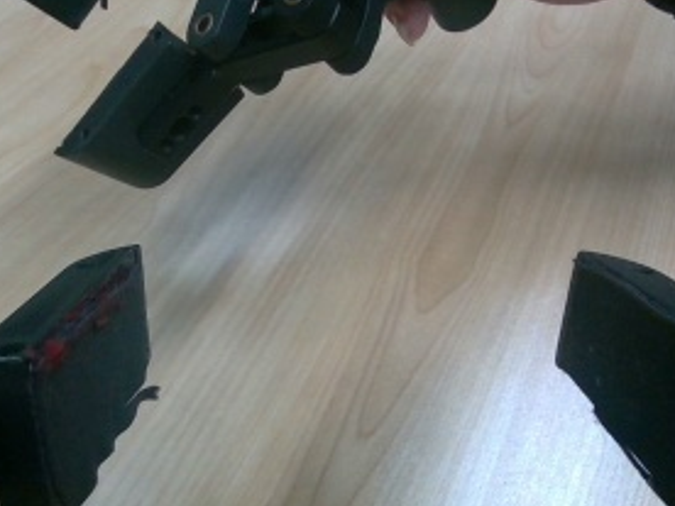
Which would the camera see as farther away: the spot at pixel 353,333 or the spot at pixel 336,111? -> The spot at pixel 336,111 sits farther back.
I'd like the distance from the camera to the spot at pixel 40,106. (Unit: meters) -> 0.279 m from the camera.
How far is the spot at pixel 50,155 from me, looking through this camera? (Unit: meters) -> I'd say 0.260 m.
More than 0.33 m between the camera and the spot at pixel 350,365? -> no
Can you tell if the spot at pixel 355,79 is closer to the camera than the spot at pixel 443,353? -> no
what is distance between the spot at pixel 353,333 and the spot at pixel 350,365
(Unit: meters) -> Straight line: 0.014 m.
